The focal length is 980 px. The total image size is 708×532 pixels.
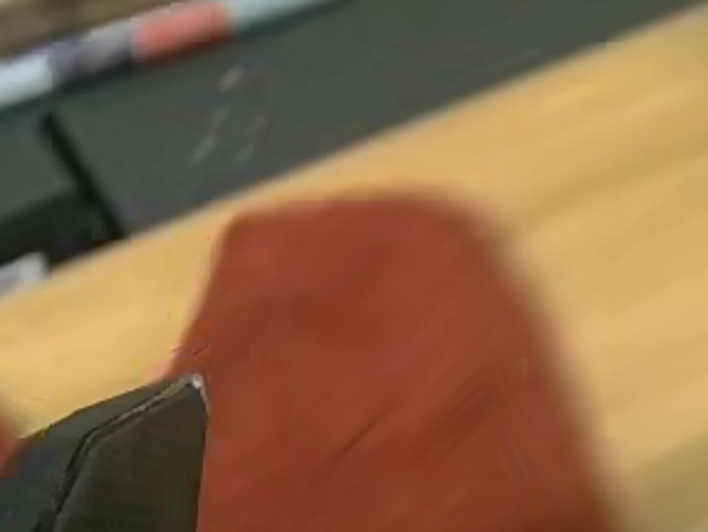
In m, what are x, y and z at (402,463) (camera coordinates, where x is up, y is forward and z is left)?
(-0.041, 0.203, -0.010)

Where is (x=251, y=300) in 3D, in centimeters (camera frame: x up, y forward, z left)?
(-0.8, 23.5, 2.4)

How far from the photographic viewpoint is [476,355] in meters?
0.22

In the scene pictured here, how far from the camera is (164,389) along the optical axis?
0.334 ft

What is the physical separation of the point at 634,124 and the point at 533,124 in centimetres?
2.7

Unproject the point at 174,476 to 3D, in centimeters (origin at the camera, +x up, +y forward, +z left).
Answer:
(-2.1, 9.8, 1.7)

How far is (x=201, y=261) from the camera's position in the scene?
0.807ft

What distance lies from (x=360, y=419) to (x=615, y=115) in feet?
0.37

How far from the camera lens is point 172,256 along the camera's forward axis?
0.25 meters

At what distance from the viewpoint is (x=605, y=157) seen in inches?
9.98

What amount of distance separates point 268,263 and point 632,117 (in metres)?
0.10

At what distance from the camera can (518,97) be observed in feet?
0.88

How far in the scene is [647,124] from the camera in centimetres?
25.8

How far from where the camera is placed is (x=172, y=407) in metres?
0.10

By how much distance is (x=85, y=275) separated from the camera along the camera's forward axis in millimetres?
249
